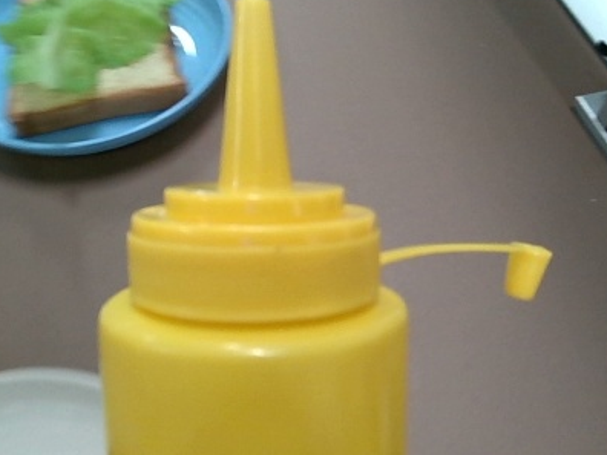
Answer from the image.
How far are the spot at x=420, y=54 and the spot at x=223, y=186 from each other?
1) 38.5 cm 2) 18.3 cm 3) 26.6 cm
1

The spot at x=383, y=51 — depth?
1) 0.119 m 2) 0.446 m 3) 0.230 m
2

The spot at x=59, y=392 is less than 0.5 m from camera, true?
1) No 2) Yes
2

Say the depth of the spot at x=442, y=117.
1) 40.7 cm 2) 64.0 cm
1

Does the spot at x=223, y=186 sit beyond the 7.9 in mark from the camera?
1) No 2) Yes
1

